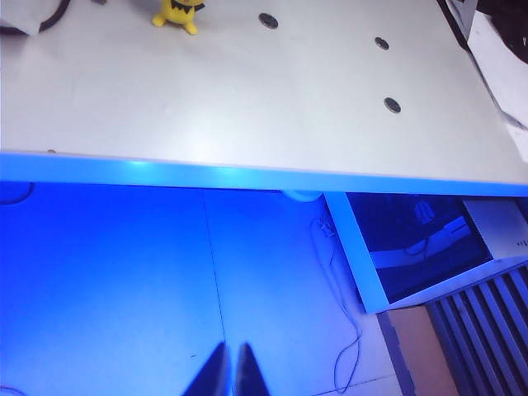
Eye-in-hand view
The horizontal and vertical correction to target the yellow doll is 6 centimeters to the left and 6 centimeters up.
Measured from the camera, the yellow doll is 26 centimeters away.
